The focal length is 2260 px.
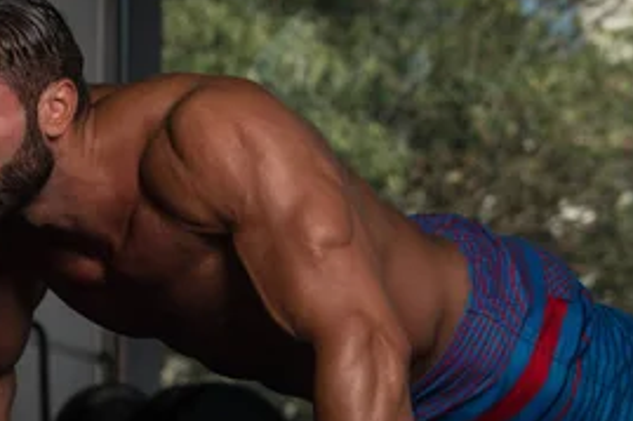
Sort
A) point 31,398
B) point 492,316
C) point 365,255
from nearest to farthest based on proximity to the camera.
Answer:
point 365,255 < point 492,316 < point 31,398

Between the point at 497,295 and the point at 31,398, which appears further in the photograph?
the point at 31,398

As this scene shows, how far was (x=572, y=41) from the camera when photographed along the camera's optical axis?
5.76m

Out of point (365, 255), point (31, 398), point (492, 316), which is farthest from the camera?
point (31, 398)

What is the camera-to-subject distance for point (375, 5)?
20.0 ft

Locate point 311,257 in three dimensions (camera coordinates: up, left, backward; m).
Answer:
(-0.05, 0.00, -2.29)

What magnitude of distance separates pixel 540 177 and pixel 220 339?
126 inches

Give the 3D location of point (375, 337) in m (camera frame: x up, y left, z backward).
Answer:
(-0.13, -0.06, -2.28)

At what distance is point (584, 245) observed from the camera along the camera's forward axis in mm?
5691

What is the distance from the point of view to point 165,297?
2.60m

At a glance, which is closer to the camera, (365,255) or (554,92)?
(365,255)

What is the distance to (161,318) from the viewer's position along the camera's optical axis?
8.72 feet

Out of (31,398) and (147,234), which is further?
(31,398)

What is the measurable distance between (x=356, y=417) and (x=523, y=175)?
3.62 m

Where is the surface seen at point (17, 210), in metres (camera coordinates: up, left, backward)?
(0.00, 0.33, -2.47)

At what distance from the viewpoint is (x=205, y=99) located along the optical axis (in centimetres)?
238

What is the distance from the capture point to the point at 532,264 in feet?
9.58

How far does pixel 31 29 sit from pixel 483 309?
0.69m

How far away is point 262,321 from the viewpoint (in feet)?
8.54

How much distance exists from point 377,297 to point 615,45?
3.48m

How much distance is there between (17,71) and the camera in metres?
2.38

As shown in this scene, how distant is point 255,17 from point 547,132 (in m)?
0.96

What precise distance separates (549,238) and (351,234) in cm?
350
